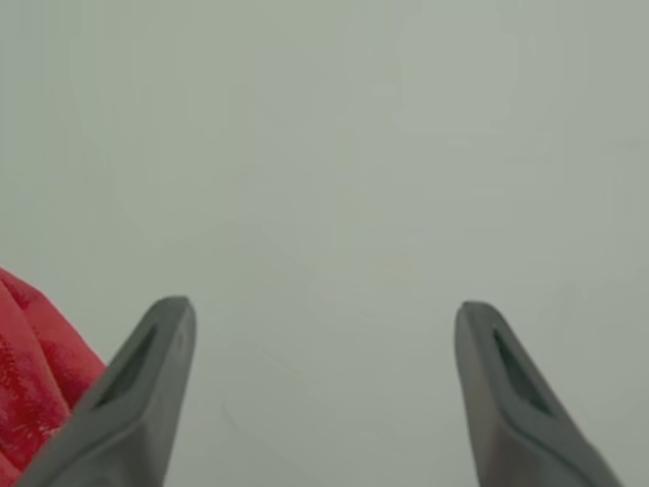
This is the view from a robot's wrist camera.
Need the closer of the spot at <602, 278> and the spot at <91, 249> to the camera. the spot at <602, 278>
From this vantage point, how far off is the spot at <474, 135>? 539 millimeters
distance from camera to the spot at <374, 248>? 586 millimeters
